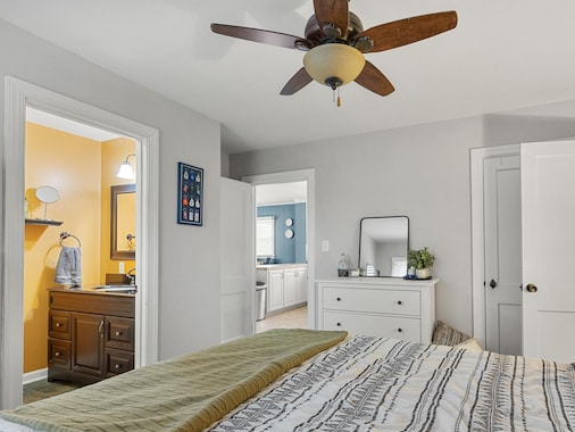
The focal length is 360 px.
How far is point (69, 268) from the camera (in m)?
3.494
